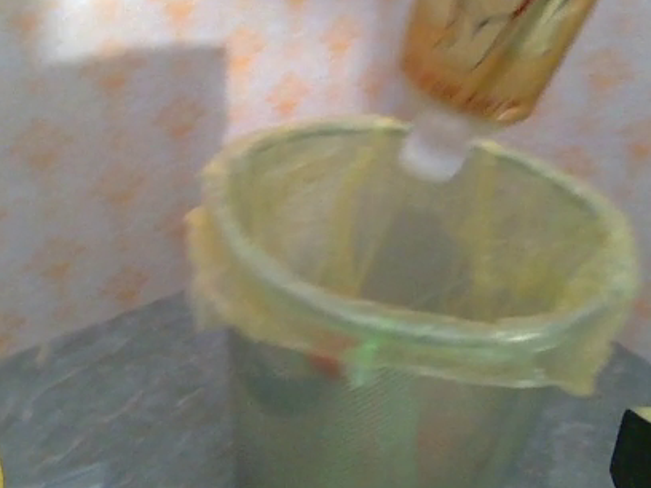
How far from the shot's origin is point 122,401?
602mm

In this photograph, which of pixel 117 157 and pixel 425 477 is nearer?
pixel 425 477

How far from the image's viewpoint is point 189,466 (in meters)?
0.552

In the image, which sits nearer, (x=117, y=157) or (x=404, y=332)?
(x=404, y=332)

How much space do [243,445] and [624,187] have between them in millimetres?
556

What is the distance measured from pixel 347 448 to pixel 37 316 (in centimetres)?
40.2

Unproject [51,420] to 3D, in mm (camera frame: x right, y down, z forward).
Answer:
(-252, 162, 572)

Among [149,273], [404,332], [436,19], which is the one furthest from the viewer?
[149,273]

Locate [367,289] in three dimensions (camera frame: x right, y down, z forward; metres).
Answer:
(0.039, 0.042, 0.589)

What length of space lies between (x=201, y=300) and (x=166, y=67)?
0.307 metres

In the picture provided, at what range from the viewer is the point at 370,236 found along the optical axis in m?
0.560

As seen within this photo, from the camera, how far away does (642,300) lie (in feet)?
2.584

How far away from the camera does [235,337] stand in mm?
403

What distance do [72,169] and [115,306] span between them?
7.11 inches

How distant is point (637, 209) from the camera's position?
0.758m

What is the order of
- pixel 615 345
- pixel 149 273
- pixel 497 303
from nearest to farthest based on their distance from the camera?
pixel 497 303, pixel 149 273, pixel 615 345

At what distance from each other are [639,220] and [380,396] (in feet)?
1.803

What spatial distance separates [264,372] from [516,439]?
0.529 feet

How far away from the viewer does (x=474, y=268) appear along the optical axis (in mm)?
538

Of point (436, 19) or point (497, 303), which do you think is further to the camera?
point (497, 303)

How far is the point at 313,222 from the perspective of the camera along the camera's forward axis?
0.527m

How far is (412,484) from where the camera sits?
38.9cm

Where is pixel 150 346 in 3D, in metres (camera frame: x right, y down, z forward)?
(-0.186, 0.109, 0.666)
